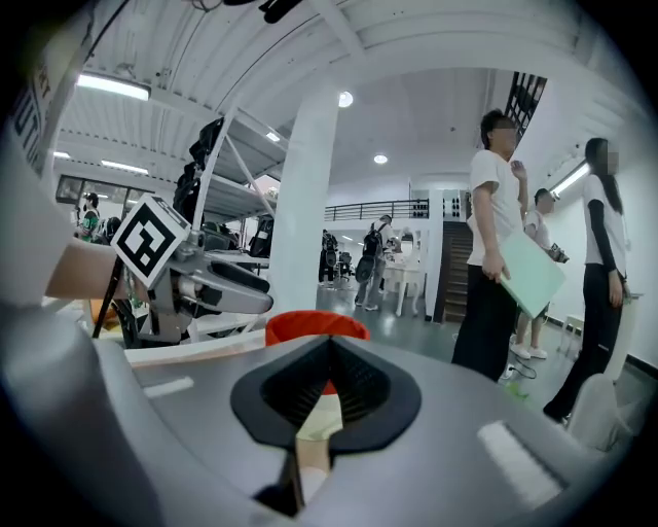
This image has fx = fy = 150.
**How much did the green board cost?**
I can't tell what the green board cost from a photo.

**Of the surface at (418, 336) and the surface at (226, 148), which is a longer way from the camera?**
As for the surface at (418, 336) and the surface at (226, 148), the farther away is the surface at (418, 336).

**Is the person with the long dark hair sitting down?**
No, the person with the long dark hair is standing.

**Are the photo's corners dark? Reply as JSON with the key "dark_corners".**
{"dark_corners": true}

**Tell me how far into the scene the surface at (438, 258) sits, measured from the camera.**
The surface at (438, 258) is at a depth of 2.10 m.

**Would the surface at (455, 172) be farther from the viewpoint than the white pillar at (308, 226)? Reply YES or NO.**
YES

